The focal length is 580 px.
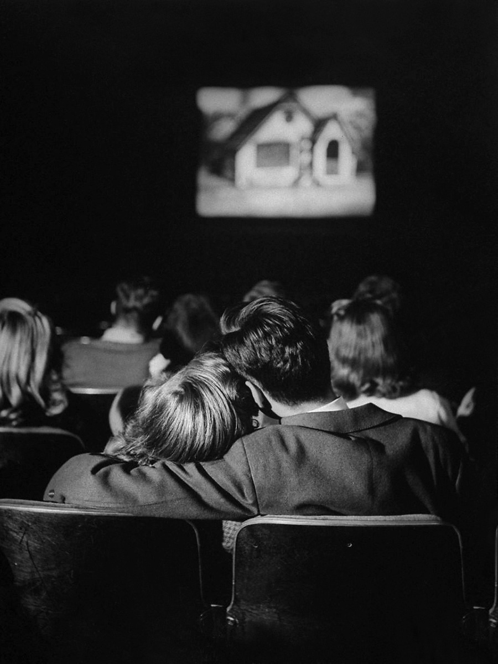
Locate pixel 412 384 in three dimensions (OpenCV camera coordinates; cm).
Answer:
(52, 17, 186)

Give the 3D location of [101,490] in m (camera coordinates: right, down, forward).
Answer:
(-0.28, 0.30, 1.09)

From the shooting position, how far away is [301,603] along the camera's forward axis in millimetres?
1032

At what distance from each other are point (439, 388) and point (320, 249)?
11.8 ft

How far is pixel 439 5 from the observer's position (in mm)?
4156

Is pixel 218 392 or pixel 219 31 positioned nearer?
pixel 218 392

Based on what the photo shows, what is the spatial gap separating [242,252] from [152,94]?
1.74m

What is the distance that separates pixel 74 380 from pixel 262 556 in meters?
1.47

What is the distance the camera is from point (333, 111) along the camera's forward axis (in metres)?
5.33

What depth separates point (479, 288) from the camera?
5059mm

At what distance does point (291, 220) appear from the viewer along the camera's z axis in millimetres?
5797

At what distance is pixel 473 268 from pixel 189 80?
3179mm

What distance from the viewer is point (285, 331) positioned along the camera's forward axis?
135 centimetres

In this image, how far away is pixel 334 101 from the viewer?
17.6 feet

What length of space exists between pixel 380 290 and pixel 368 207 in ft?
8.72

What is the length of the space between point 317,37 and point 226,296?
2503 millimetres

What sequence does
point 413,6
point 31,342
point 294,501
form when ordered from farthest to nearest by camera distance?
1. point 413,6
2. point 31,342
3. point 294,501

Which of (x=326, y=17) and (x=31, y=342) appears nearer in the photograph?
(x=31, y=342)

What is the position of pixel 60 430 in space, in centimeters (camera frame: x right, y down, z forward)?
(-50, 26, 154)

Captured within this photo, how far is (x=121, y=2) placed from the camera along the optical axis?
354 centimetres

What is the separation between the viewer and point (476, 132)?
4.59 meters

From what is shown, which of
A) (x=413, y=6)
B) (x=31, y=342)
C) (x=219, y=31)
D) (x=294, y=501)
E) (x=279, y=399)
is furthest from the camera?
(x=219, y=31)

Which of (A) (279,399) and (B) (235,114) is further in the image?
(B) (235,114)
